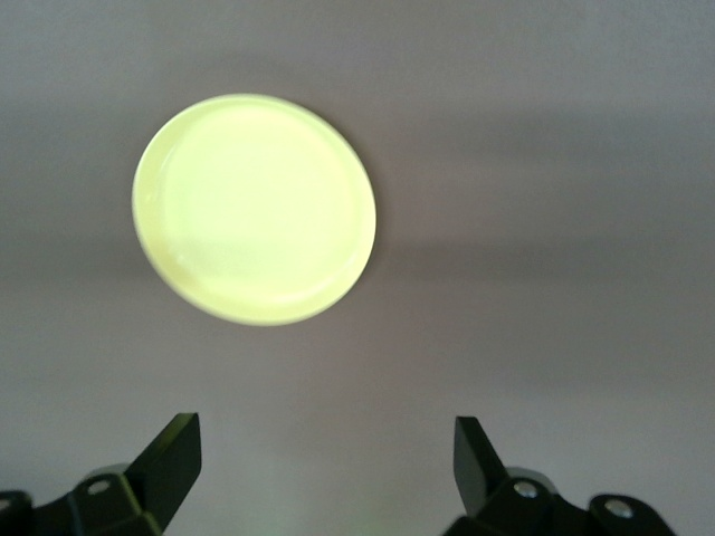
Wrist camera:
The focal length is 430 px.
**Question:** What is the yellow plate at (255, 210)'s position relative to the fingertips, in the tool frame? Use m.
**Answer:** left 0.07, up 0.09 and forward 0.19

